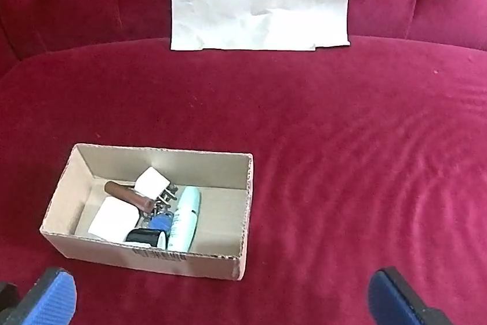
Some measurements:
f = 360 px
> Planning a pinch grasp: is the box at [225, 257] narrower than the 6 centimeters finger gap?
no
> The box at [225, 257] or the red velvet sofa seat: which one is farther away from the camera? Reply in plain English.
Between the box at [225, 257] and the red velvet sofa seat, the more distant from the lens is the red velvet sofa seat.
